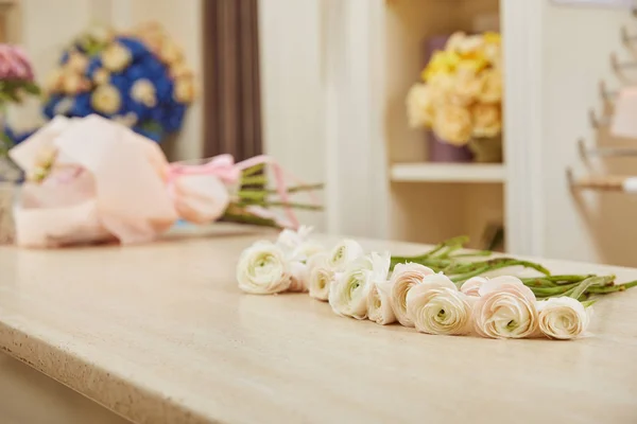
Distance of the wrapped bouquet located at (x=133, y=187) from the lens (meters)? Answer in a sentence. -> The distance between the lens and the wrapped bouquet located at (x=133, y=187) is 2.271 meters.
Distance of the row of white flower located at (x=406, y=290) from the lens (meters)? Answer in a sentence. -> The distance between the lens and the row of white flower located at (x=406, y=290) is 1.603 meters.
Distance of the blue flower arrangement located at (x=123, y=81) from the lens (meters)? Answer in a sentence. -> The distance between the lens and the blue flower arrangement located at (x=123, y=81) is 3.784 meters.
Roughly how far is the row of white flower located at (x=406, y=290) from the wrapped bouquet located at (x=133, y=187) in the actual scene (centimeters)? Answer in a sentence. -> A string stretched from the row of white flower located at (x=406, y=290) to the wrapped bouquet located at (x=133, y=187) would measure 78.6 centimeters.
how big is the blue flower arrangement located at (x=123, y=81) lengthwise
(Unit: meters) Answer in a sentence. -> The longest side of the blue flower arrangement located at (x=123, y=81) is approximately 0.383 meters.
